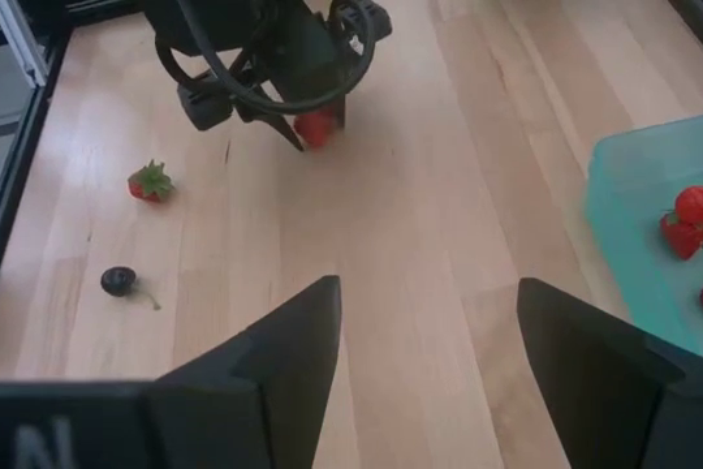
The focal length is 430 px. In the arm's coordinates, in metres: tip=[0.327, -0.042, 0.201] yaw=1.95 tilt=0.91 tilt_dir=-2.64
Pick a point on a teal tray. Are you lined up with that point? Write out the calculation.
Teal tray: pixel (661, 158)
Spot straight below the gripper: (457, 417)
Gap right in the picture ~ 0.168 m
Gap up in the picture ~ 0.173 m
Picture right, in the arm's axes = (cos(yaw), sin(yaw)) = (cos(1.95), sin(1.95)) = (-0.370, 0.929)
Picture up, in the arm's axes = (-sin(yaw), cos(yaw)) = (-0.929, -0.370)
Move = gap right * picture right + gap up * picture up = 0.168 * (-0.370, 0.929) + 0.173 * (-0.929, -0.370) = (-0.223, 0.092) m
Goal = tip + move = (0.327, -0.042) + (-0.223, 0.092) = (0.104, 0.050) m
Distance to move = sqrt((-0.223)**2 + 0.092**2) = 0.241 m
Lined up (within 0.02 m)? 0.241 >= 0.02, so no
